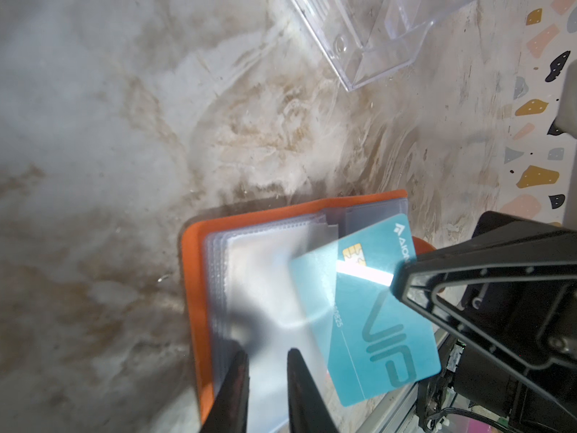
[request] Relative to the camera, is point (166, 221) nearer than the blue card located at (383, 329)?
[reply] yes
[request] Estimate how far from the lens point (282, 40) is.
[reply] 105 mm
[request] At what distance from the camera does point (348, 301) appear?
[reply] 116 mm
